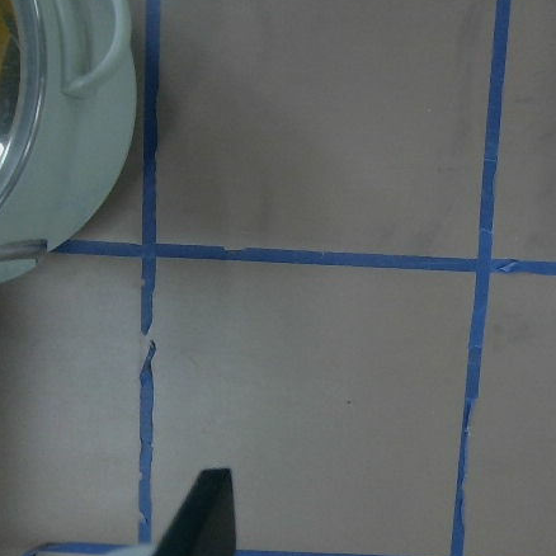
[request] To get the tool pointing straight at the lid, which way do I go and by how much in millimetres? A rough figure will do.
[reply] Left: 245 millimeters, up: 176 millimeters.
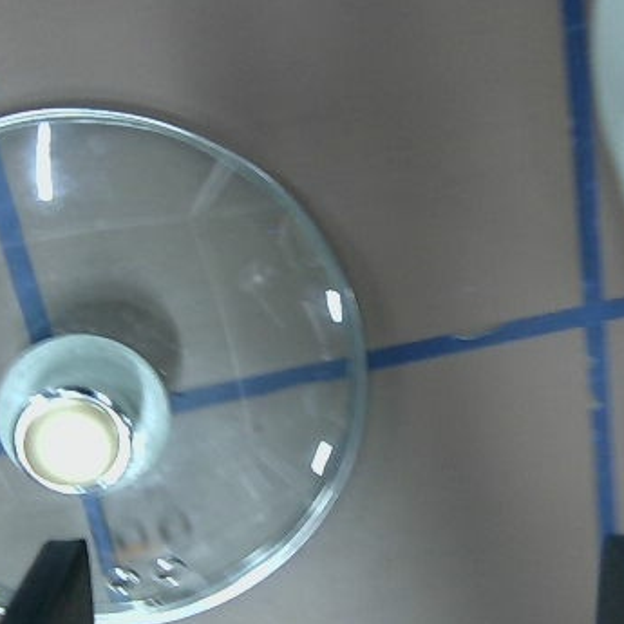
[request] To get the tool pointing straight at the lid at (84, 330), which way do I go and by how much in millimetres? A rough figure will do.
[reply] Left: 101 millimeters, up: 6 millimeters.
